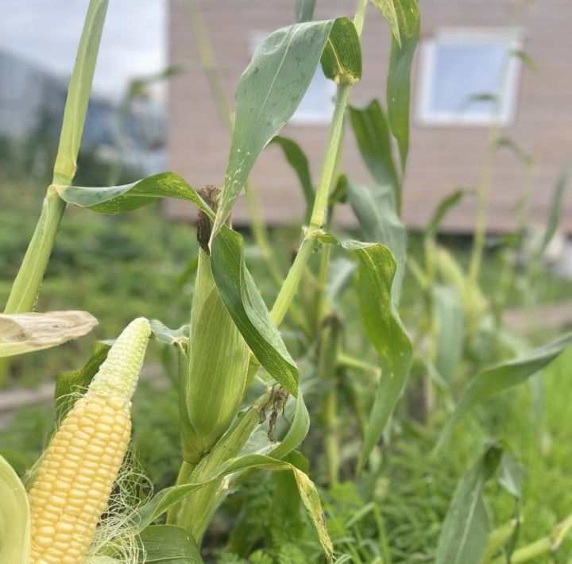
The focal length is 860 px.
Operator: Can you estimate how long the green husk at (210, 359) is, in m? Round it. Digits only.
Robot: 0.23
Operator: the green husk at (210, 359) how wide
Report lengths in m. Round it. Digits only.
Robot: 0.05
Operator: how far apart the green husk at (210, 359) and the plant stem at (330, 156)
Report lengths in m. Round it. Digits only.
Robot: 0.21
